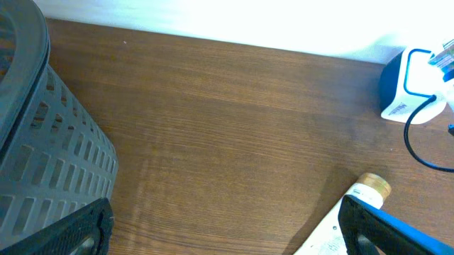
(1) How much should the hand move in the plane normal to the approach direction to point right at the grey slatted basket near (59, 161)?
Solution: 164 millimeters left; 55 millimeters down
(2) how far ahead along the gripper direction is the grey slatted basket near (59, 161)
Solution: 114 millimeters
